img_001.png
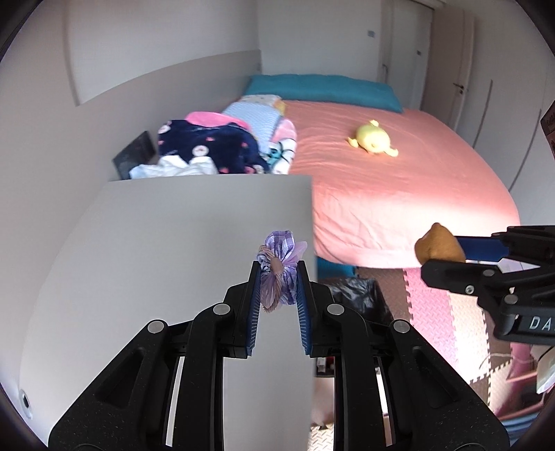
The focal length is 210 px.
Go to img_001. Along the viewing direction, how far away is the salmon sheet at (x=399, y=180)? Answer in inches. 32.3
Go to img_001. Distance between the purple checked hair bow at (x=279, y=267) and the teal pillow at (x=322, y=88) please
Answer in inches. 72.5
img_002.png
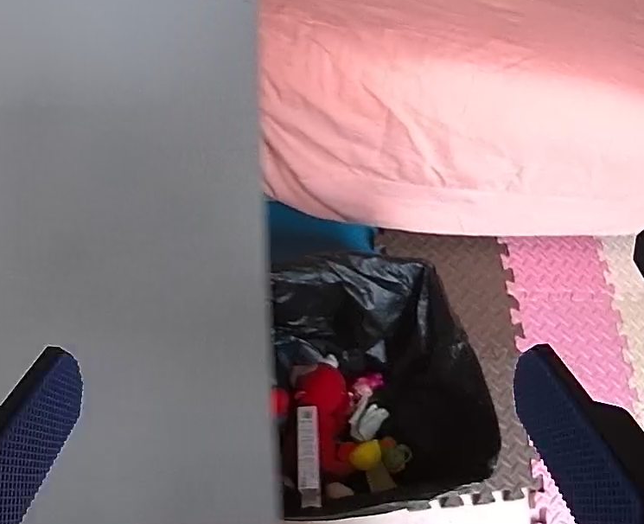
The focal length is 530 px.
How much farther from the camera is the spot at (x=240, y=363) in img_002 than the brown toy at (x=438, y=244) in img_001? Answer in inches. 2.8
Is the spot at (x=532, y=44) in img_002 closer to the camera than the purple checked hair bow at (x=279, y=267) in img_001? no
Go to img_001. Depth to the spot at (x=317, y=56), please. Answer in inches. 80.0
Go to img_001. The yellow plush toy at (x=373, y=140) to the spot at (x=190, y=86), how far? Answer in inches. 34.7
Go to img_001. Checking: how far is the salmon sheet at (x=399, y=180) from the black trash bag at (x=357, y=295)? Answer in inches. 20.4
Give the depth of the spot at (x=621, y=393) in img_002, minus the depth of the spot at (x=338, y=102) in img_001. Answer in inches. -21.1
